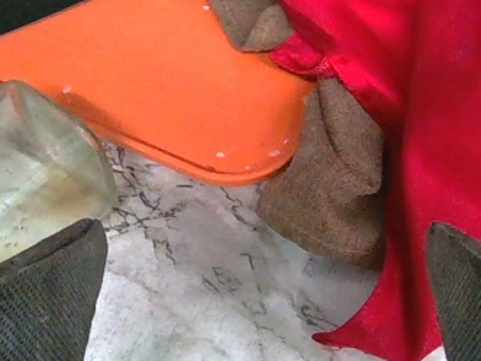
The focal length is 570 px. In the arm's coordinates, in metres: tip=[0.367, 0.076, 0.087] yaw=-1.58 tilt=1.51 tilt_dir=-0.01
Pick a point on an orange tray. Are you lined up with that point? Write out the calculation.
Orange tray: pixel (145, 67)
Where the gripper would land if it went straight down: (240, 340)
Offset right in the image: about -0.052 m
Offset up in the image: about 0.138 m
Image right, in the arm's axes = (cos(yaw), sin(yaw)) = (cos(-1.58), sin(-1.58)) = (-0.009, -1.000)
Image up, in the arm's axes = (-sin(yaw), cos(yaw)) = (1.000, -0.009)
Move = offset right * image right + offset up * image up = -0.052 * (-0.009, -1.000) + 0.138 * (1.000, -0.009) = (0.138, 0.051) m
New position = tip + move = (0.367, 0.076) + (0.138, 0.051) = (0.505, 0.127) m
Length of the move = sqrt(0.138^2 + 0.051^2) = 0.147 m
Lined up (within 0.02 m)? 0.147 >= 0.02, so no
